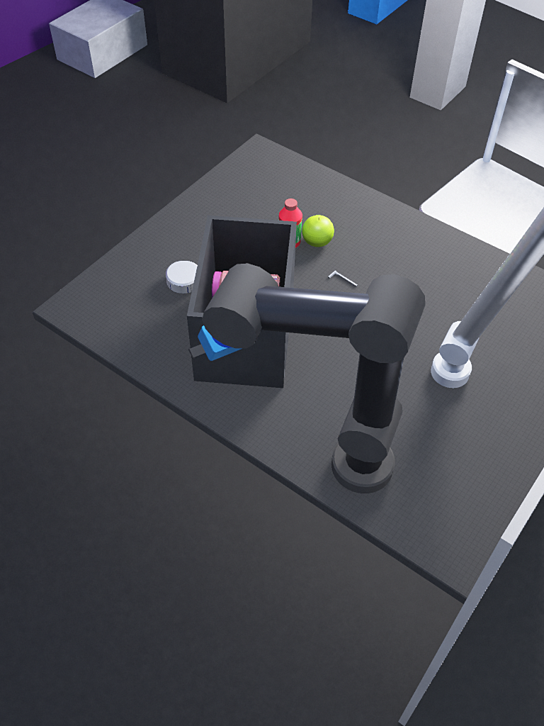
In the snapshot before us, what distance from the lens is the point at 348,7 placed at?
4.38 meters

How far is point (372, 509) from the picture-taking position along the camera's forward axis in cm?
156.0

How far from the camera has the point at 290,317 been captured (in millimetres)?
1257

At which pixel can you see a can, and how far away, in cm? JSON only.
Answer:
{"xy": [180, 276], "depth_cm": 189.5}

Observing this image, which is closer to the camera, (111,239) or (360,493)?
(360,493)

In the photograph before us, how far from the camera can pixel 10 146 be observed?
3.64m

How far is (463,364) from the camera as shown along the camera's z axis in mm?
1714

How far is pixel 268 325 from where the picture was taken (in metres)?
1.27

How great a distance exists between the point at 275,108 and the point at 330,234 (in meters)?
2.10

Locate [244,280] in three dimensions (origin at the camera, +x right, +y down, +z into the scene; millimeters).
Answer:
(-46, -135, 1282)

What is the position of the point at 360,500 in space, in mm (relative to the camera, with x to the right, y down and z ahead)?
(178, 276, 1571)

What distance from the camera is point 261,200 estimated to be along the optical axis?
6.960ft

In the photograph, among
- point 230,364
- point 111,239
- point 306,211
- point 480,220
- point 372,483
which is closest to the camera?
point 372,483

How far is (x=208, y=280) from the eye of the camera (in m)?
1.77

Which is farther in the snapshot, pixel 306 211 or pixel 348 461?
pixel 306 211

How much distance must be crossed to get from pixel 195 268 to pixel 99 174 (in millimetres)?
1828

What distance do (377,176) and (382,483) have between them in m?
2.27

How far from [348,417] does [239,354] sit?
30.7cm
